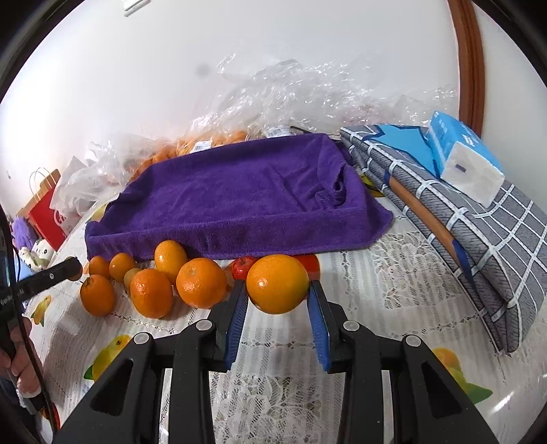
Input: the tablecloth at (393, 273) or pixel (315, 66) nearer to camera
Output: The tablecloth at (393, 273)
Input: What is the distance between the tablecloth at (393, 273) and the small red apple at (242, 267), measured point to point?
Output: 12.1 centimetres
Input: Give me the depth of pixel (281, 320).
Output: 13.9 centimetres
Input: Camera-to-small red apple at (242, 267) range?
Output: 15.7 centimetres
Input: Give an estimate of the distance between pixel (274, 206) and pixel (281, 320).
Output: 12.7 centimetres
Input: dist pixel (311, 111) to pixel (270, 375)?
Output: 41.3 centimetres
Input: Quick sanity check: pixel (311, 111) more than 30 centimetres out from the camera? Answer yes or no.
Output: Yes
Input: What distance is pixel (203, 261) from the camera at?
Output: 15.3 centimetres
